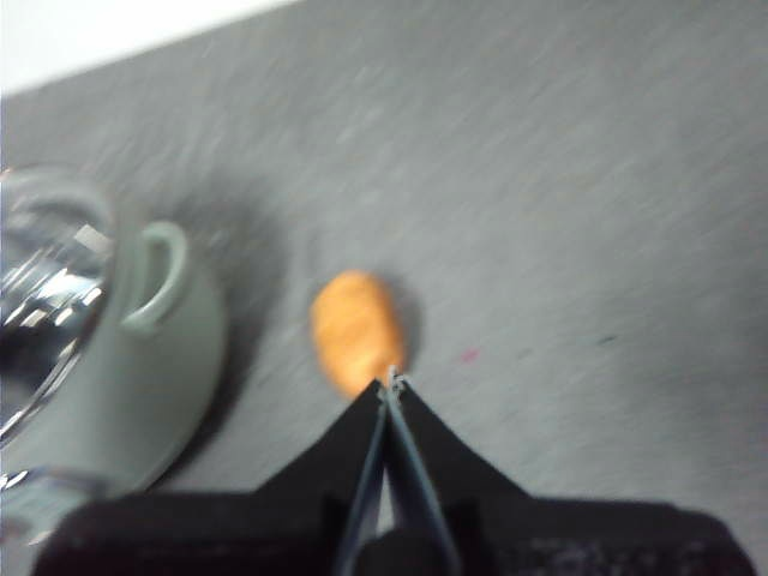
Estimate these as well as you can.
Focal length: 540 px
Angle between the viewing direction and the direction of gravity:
35°
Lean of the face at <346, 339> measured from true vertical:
80°
